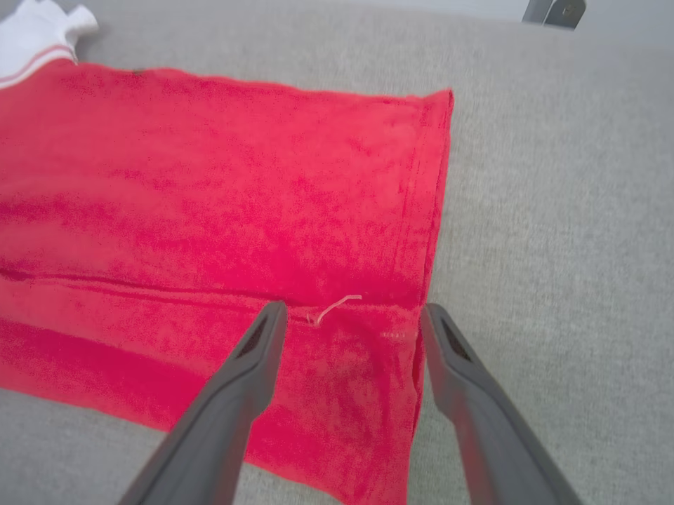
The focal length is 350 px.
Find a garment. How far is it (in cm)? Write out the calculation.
Location: (181, 176)
Endpoints: (125, 419), (204, 76)
Apparent span = √((204 - 125)² + (419 - 76)²) = 352 px
Physical span ≈ 22.6 cm
Distance from the camera = focal length × physical span / apparent span = 350 × 22.6 / 352 = 22.5 cm
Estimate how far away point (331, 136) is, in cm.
23.1
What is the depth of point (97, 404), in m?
0.18
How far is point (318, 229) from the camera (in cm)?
20.4
